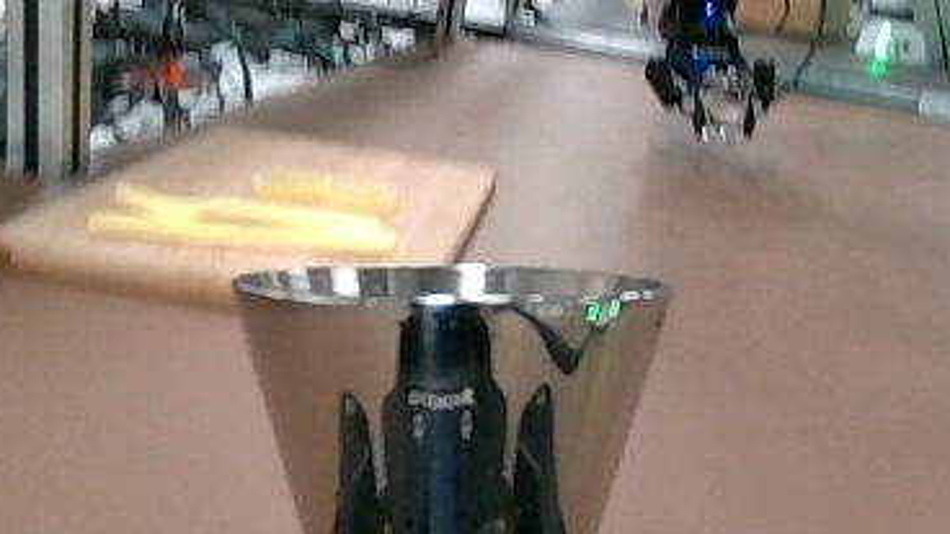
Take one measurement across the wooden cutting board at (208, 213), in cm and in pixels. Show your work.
Real span ≈ 24.5 cm
Endpoints: (67, 193), (460, 249)
Span in pixels = √((460 − 67)² + (249 − 193)²) = 397 px
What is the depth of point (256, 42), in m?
1.299
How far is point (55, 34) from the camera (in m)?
0.633
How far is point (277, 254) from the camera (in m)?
0.569
